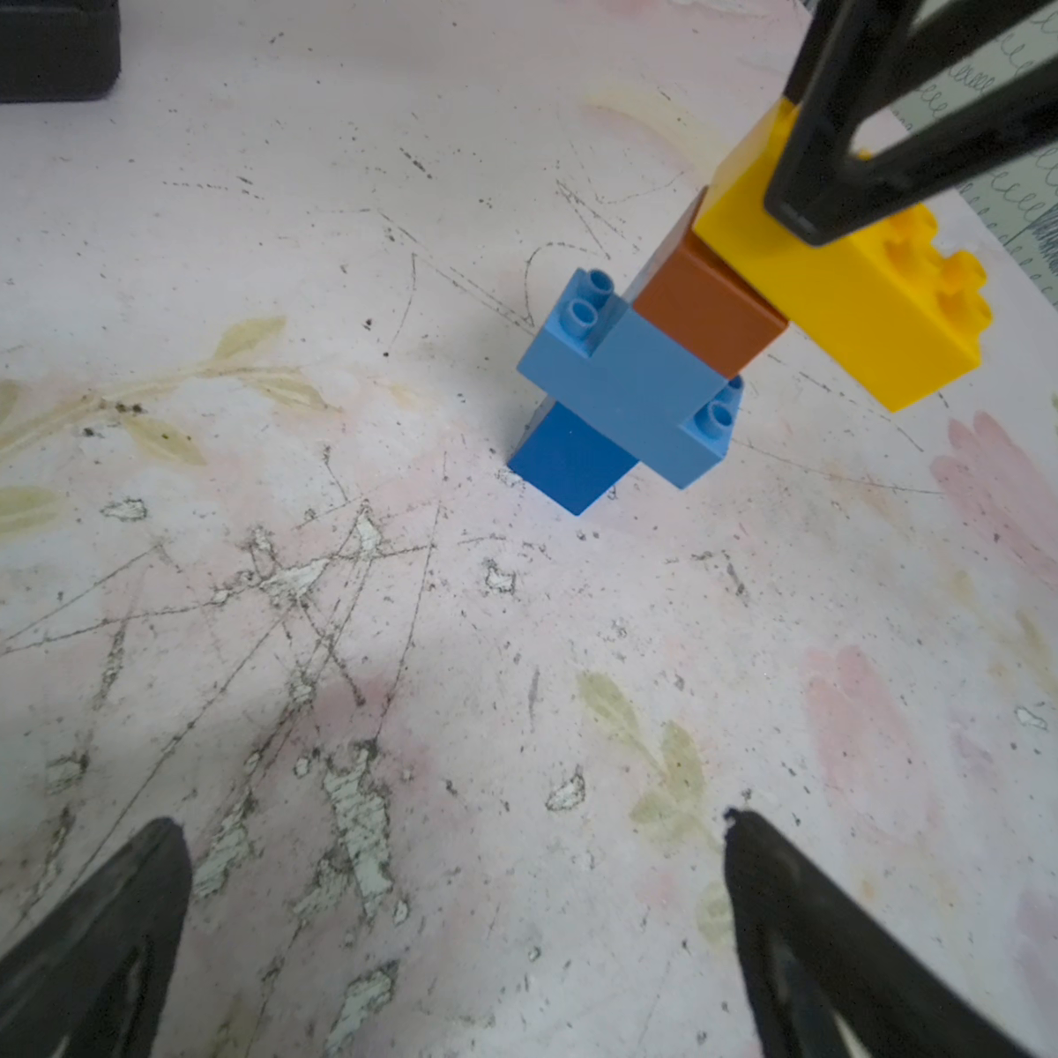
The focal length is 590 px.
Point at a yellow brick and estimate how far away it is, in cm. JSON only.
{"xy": [847, 292], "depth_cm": 12.6}
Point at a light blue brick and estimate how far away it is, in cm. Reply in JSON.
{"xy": [628, 384], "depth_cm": 16.4}
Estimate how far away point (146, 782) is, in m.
0.139
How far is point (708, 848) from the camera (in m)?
0.181
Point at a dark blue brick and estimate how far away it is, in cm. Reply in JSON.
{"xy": [569, 462], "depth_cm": 20.0}
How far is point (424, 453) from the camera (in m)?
0.205
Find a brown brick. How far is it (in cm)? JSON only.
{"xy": [705, 308], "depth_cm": 14.2}
